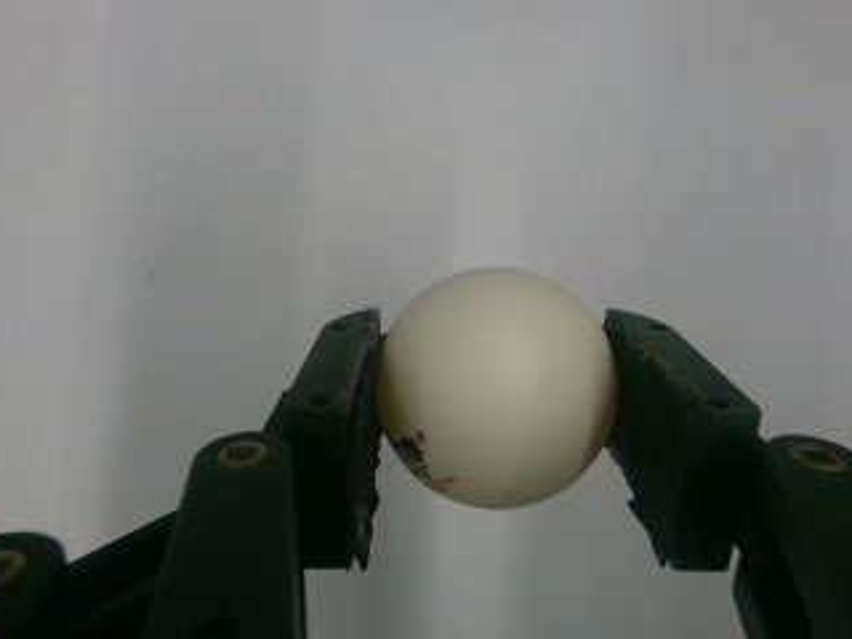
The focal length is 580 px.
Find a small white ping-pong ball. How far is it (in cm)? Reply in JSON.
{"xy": [493, 387], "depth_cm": 7.2}
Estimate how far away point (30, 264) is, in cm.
20.5
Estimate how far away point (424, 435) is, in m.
0.075
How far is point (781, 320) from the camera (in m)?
0.197
